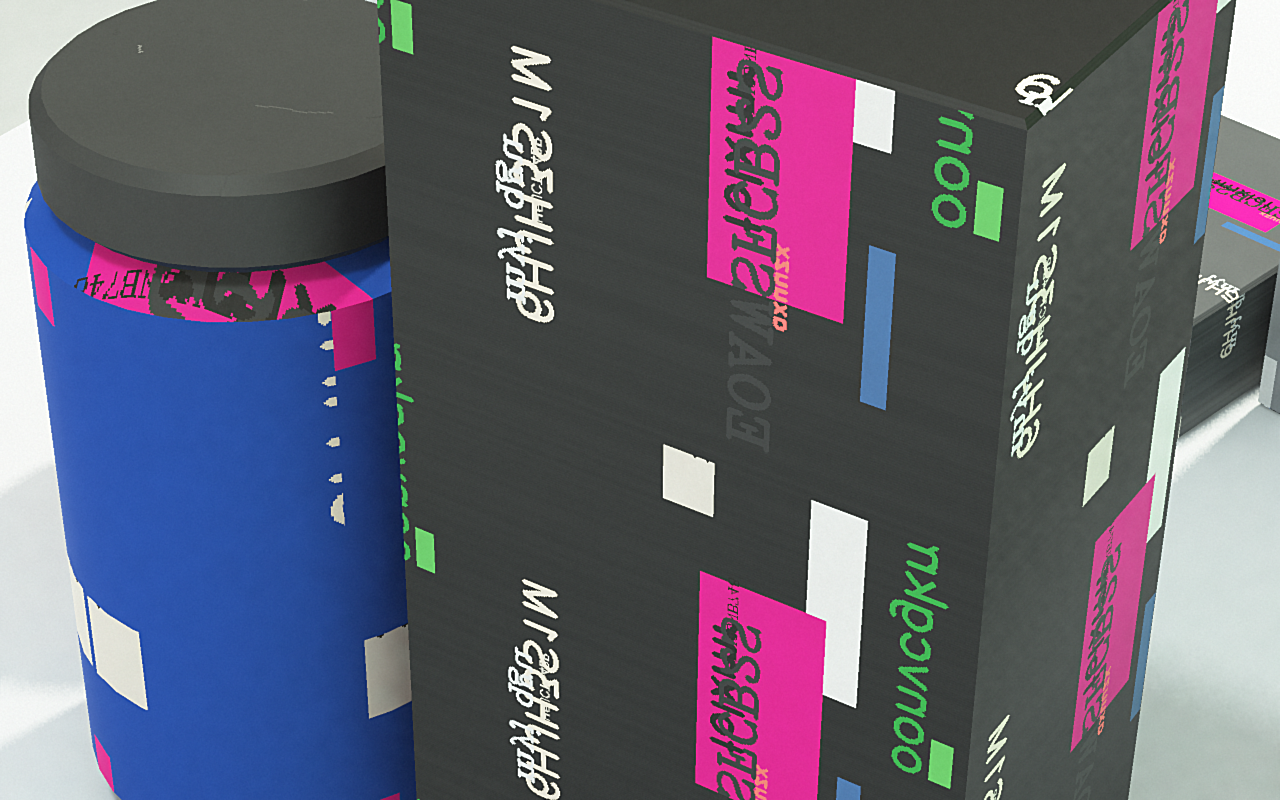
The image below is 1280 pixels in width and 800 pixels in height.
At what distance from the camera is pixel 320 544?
0.41m

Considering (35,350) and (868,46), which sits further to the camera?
(35,350)

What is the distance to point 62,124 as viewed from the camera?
0.39 metres

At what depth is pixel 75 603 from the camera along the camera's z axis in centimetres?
44.3

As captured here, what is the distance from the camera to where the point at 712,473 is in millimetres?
356

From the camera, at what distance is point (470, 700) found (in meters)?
0.40

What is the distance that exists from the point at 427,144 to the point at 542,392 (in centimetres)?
3.5

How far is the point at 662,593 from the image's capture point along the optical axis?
0.37 m

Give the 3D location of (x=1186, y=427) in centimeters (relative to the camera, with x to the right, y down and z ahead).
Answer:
(10.3, 0.5, 54.6)

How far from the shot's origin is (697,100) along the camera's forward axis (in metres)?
0.33

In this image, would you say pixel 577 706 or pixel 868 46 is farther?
pixel 577 706

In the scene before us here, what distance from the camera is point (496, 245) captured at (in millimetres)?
358

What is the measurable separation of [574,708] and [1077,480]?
0.08m

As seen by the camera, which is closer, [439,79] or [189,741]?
[439,79]

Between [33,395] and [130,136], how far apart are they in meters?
0.18

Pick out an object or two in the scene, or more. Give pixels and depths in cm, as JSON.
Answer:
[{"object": "jar", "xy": [226, 397], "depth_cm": 39.5}]

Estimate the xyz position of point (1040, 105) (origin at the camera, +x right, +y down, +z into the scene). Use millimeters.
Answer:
(43, -32, 308)

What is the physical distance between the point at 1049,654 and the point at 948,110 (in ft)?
0.29
